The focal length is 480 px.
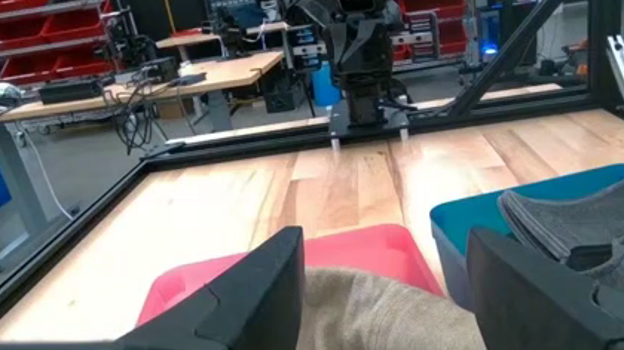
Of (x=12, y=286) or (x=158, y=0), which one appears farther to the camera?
(x=158, y=0)

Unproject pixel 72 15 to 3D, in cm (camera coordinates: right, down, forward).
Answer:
(-248.9, -166.5, 513.3)

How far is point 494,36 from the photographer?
3.75 m

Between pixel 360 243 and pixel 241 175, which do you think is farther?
pixel 241 175

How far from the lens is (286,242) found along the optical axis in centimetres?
9.7

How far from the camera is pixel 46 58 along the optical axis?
17.062 ft

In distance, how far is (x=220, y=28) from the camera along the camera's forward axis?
330.6 centimetres

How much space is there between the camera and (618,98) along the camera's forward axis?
2.276 ft

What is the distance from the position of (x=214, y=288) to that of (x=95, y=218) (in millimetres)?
643

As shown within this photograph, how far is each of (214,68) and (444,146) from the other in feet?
6.67

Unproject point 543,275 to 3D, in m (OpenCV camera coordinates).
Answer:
(0.037, 0.016, 0.076)

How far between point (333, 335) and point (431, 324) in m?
0.06

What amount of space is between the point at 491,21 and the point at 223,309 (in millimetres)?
4135

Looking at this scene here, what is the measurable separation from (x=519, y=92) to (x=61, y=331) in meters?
0.74

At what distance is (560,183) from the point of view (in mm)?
373

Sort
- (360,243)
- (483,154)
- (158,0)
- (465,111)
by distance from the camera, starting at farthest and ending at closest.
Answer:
(158,0) > (465,111) > (483,154) > (360,243)

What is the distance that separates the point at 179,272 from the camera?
1.202ft

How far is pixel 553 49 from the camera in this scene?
3.34 m

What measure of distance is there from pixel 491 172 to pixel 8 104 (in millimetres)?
2882

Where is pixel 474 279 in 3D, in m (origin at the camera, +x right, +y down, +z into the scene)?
(0.034, 0.022, 0.097)

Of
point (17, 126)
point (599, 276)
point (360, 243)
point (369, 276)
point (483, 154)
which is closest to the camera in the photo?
point (599, 276)

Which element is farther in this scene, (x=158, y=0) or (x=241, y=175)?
(x=158, y=0)

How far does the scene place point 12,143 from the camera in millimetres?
3211
